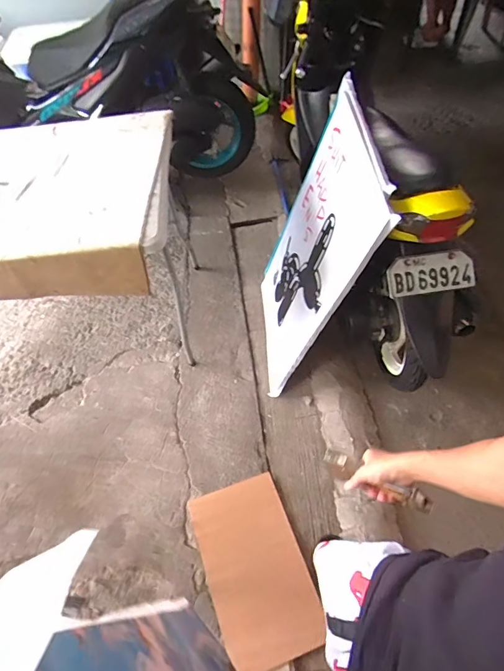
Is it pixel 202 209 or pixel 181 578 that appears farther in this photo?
pixel 202 209

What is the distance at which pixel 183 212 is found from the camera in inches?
91.22

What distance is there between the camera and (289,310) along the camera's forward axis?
5.201ft

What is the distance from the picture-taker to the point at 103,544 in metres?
1.397

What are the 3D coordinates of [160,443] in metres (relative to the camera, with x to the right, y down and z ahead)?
(-0.346, 0.407, 1.599)

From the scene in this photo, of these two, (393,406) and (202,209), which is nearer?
(393,406)

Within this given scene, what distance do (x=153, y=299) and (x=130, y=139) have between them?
0.757 metres

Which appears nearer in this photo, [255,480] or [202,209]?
[255,480]

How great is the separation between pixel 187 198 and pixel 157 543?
171.4 centimetres

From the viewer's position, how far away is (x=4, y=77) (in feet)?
6.903

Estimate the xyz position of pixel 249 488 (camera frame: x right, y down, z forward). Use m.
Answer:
(-0.010, 0.536, 1.475)

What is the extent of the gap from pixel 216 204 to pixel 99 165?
3.457ft

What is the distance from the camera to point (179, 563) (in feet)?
4.504

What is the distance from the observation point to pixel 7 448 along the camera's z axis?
1619 millimetres

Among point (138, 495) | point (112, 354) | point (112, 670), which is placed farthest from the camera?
point (112, 354)

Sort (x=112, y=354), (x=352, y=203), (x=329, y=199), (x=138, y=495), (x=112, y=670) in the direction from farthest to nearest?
1. (x=112, y=354)
2. (x=138, y=495)
3. (x=329, y=199)
4. (x=352, y=203)
5. (x=112, y=670)

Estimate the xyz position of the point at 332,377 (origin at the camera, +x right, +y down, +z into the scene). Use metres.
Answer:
(0.319, 0.169, 1.676)

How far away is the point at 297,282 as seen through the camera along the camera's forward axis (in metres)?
1.519

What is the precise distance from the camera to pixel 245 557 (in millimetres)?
1360

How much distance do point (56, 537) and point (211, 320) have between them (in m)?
1.018

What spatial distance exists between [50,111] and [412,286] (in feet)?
6.304

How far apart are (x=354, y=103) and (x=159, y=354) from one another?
119.8 centimetres

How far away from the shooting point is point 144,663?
54.7 cm
